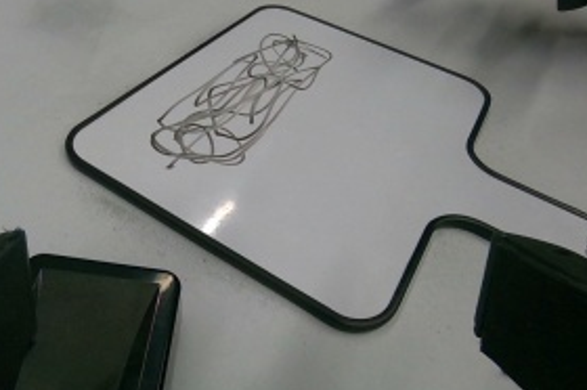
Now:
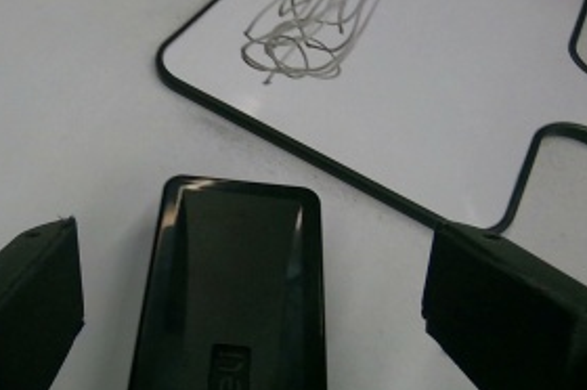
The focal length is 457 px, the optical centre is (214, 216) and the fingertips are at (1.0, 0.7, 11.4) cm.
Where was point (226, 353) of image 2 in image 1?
out of view
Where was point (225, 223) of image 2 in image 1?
[75, 304]
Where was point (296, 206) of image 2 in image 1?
[154, 289]
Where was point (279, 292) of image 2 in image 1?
[116, 378]
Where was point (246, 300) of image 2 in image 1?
out of view
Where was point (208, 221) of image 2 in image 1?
[58, 301]
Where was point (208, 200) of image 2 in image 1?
[63, 280]
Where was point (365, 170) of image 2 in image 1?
[254, 255]
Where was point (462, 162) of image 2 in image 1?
[352, 250]
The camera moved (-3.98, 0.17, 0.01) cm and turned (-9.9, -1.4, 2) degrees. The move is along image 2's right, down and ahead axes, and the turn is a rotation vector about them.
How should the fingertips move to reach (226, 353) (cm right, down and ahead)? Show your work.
Match in image 1: out of view, so can't triangulate
Estimated depth ≈ 10.6 cm
Right of the camera = (x - centre x) × depth / focal length = (226 - 214) × 10.6 / 457 = 0.3 cm
Down from the camera = (y - centre y) × depth / focal length = (353 - 216) × 10.6 / 457 = 3.2 cm
Offset = (right, down, depth) - fingertips = (0.3, 3.2, 10.6) - (1.0, 0.7, 11.4) = (-0.7, 2.5, -0.8) cm
Between the fingers? no
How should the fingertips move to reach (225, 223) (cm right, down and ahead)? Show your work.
Match in image 1: (75, 304)
Lens distortion: small
With the camera's turn undone = (75, 304) rotated by (9.9, 1.4, -2) degrees = (91, 228)
Disparity in x = 91 - 225 = -134 px
Pixels from centre = 91 - 214 = -123 px
Depth = (focal length × move right - pixels from centre × move ahead) / disparity = (457 × (-3.98) - (-123) × 0.01) / (-134) = (-1818.86 - (-1.23)) / (-134) = -1817.63 / (-134) = 13.6 cm
Right of the camera = (x - centre x) × depth / focal length = (225 - 214) × 13.6 / 457 = 0.3 cm
Down from the camera = (y - centre y) × depth / focal length = (223 - 216) × 13.6 / 457 = 0.2 cm
Offset = (right, down, depth) - fingertips = (0.3, 0.2, 13.6) - (1.0, 0.7, 11.4) = (-0.7, -0.5, 2.2) cm
Between the fingers? no
